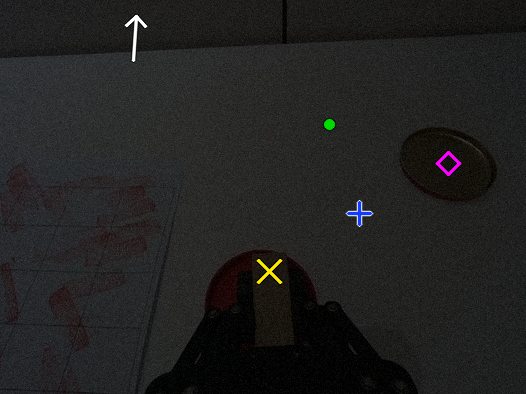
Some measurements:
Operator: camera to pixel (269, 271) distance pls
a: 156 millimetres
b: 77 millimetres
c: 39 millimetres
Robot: a
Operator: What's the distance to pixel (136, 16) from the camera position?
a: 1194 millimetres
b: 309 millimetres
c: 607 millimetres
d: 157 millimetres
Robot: b
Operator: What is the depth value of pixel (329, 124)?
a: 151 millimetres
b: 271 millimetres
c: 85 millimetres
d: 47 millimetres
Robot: b
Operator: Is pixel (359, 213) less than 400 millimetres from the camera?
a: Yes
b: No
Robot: a
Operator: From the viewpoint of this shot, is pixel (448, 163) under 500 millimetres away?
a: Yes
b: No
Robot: a
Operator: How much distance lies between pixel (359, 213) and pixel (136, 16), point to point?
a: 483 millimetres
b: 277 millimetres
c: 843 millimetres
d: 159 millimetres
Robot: b
